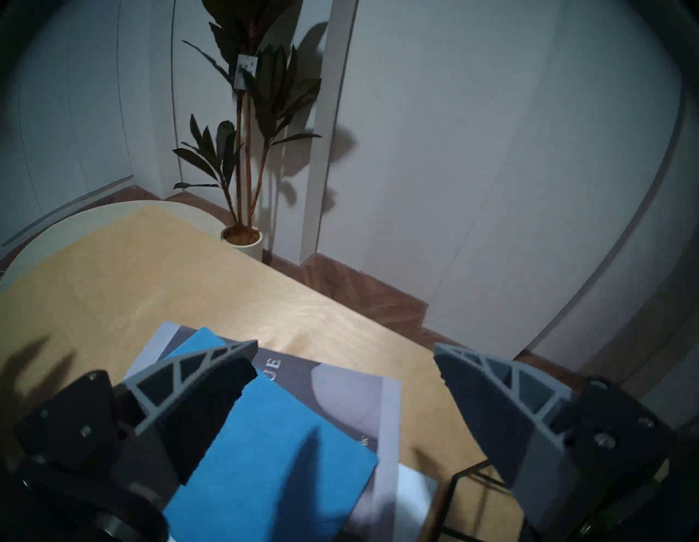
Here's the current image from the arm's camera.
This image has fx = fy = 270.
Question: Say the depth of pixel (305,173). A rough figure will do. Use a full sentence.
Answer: The depth of pixel (305,173) is 1254 millimeters.

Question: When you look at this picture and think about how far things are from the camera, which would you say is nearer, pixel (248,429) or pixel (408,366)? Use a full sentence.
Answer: In the comparison between pixel (248,429) and pixel (408,366), the closer to the camera is pixel (248,429).

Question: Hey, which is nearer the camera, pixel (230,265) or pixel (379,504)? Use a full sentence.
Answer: From the camera's viewpoint, the closer of pixel (230,265) and pixel (379,504) is pixel (379,504).

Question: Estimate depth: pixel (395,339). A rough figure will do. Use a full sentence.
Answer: Pixel (395,339) lies at roughly 385 millimeters from the camera.

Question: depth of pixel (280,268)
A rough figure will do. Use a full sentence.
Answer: Pixel (280,268) has a depth from the camera of 1566 millimeters.

